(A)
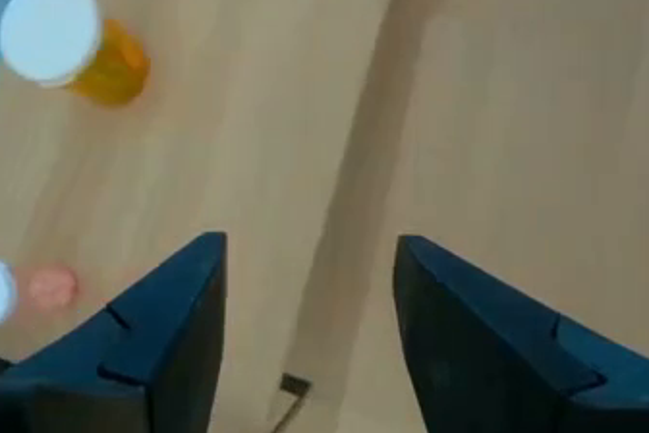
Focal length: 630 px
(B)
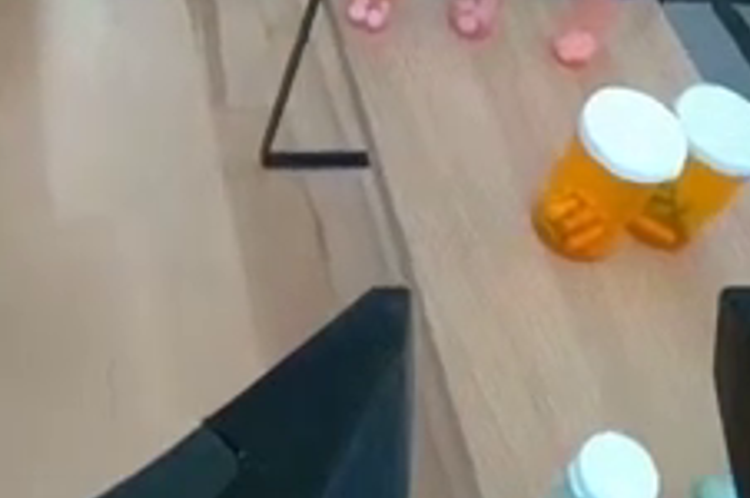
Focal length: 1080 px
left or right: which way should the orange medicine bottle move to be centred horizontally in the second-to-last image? Right
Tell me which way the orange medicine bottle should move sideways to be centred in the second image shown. Left
